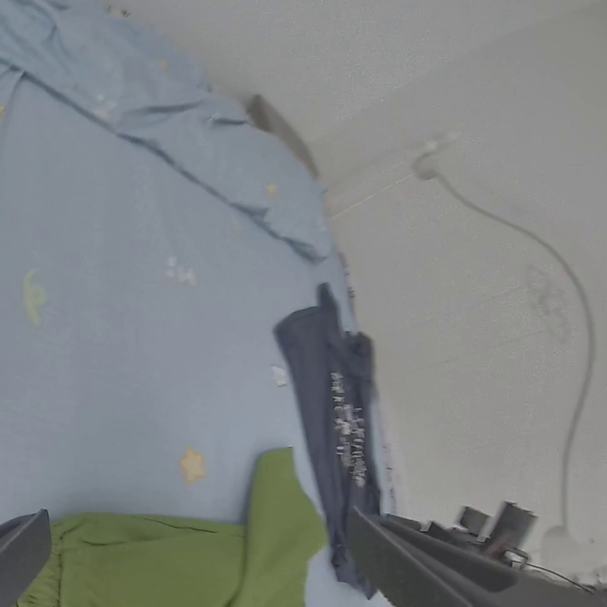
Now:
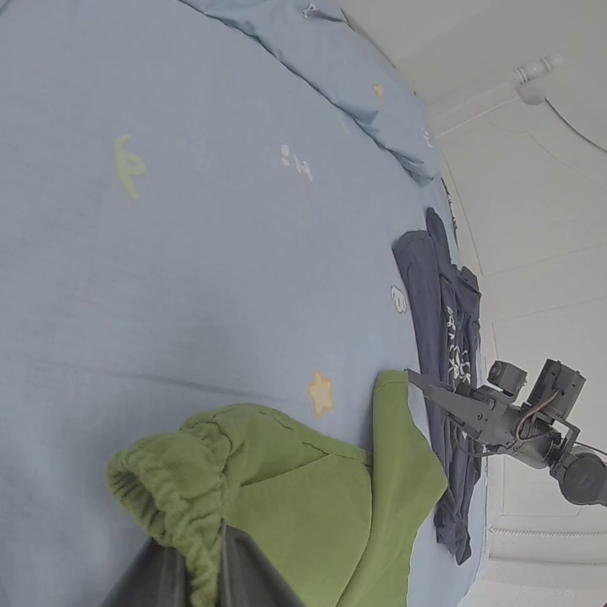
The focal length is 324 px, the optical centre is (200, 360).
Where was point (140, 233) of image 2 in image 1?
[41, 352]
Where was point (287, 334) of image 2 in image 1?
[162, 420]
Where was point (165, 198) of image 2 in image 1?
[62, 321]
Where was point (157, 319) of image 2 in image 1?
[52, 417]
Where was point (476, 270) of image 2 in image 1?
[373, 333]
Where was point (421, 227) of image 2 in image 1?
[310, 304]
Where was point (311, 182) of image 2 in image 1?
[194, 287]
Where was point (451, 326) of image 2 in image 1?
[337, 390]
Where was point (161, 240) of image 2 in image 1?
[57, 357]
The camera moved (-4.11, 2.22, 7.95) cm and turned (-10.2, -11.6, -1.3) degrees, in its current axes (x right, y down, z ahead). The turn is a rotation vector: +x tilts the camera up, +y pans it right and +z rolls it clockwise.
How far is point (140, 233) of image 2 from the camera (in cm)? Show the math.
Match in image 1: (41, 352)
Lens distortion: too large to triangulate
Depth by eye ≈ 19.0 cm
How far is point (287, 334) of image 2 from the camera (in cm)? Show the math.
Match in image 1: (162, 420)
Lens distortion: small
With the camera's turn undone = (162, 420) rotated by (10.2, 11.6, 1.3) degrees = (227, 361)
Parallax in x = 227 − 287 = -60 px
Pixels from centre = 227 − 200 = 27 px
Depth = (focal length × move right − pixels from centre × move ahead) / parallax = (324 × (-4.11) − 27 × 7.95) / (-60) = (-1331.64 − 214.65) / (-60) = -1546.29 / (-60) = 25.8 cm
